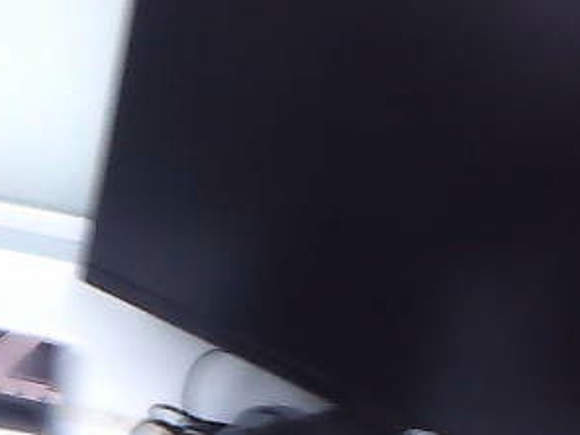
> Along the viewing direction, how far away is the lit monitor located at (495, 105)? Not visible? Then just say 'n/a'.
n/a
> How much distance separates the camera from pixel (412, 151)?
483 millimeters.
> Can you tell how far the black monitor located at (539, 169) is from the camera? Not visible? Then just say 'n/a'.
448 millimeters.
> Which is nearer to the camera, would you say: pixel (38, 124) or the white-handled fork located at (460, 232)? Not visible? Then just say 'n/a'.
n/a
